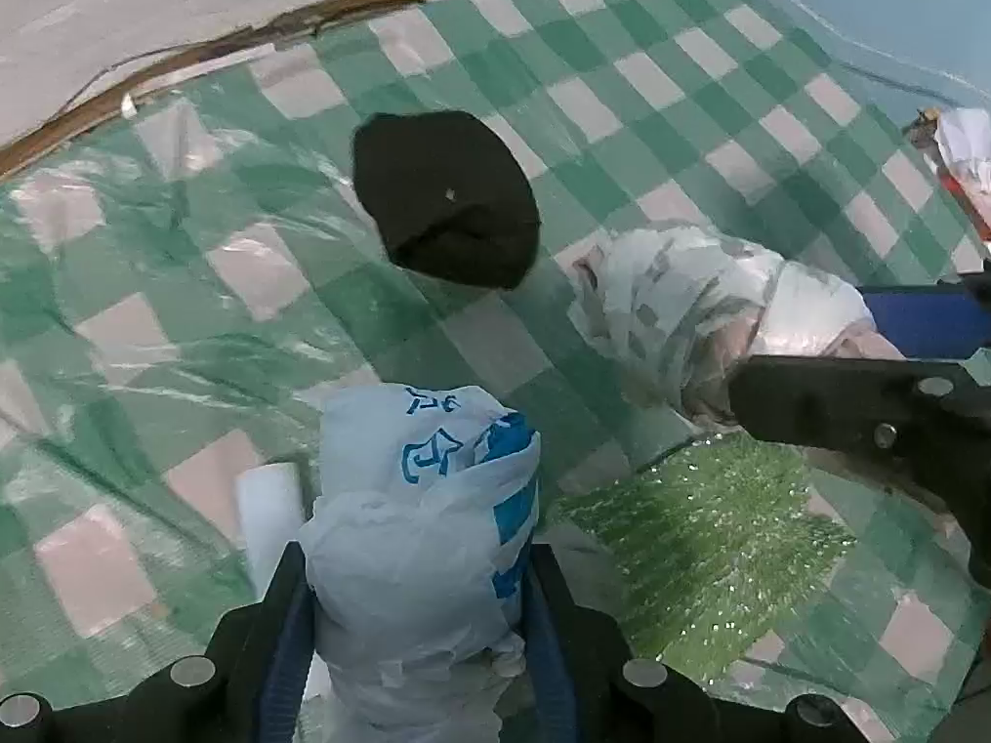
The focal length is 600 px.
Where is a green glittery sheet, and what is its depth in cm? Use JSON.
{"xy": [702, 527], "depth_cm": 18.9}
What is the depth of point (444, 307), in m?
0.218
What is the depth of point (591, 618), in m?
0.093
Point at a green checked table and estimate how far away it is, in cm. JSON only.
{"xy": [28, 332], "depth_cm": 18.5}
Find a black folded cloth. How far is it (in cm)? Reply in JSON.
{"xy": [448, 215], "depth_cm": 18.0}
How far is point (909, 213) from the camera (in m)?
0.261
